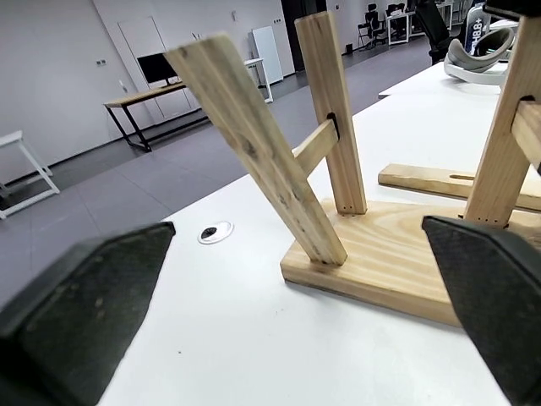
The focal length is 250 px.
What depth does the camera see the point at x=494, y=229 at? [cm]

6.8 centimeters

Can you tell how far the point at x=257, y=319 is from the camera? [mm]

259 millimeters

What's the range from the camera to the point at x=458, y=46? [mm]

674 millimeters

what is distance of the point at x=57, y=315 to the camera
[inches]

1.9 inches

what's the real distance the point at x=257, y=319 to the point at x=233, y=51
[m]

0.228 meters

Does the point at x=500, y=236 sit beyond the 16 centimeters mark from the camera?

no

